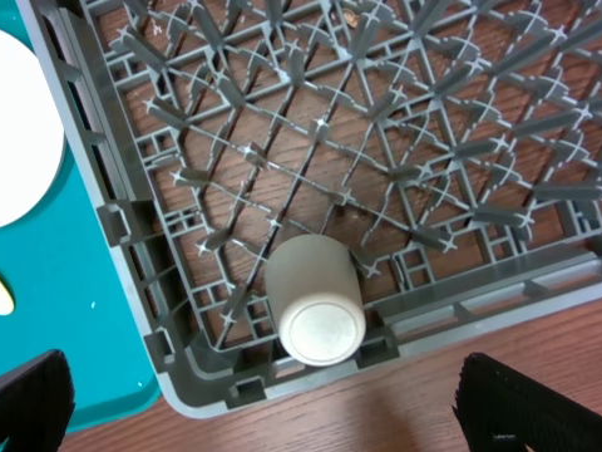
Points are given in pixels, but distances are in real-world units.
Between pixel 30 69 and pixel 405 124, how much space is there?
0.344 meters

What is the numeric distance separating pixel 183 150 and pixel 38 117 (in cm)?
14.4

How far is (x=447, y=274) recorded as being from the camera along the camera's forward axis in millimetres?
373

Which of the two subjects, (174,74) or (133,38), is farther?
(174,74)

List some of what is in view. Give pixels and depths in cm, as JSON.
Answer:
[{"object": "small white cup", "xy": [316, 301], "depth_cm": 25.0}, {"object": "teal tray", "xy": [55, 301], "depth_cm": 37.6}]

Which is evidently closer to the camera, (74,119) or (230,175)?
(74,119)

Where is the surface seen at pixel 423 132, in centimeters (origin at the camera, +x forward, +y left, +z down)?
(34.8, -10.1, -7.8)

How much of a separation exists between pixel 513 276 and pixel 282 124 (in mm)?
224

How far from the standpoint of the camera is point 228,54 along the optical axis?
35.3cm

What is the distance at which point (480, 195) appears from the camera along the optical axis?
36.3cm

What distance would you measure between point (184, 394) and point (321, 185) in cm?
20.5

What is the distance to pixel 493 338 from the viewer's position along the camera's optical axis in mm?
387

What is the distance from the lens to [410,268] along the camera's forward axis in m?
0.364

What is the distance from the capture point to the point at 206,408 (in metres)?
0.285

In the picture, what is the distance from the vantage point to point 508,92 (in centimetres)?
36.1

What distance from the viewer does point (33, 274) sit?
0.373 m

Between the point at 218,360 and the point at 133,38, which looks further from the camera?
the point at 218,360

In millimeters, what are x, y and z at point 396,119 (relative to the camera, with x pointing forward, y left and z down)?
(357, -81, -91)
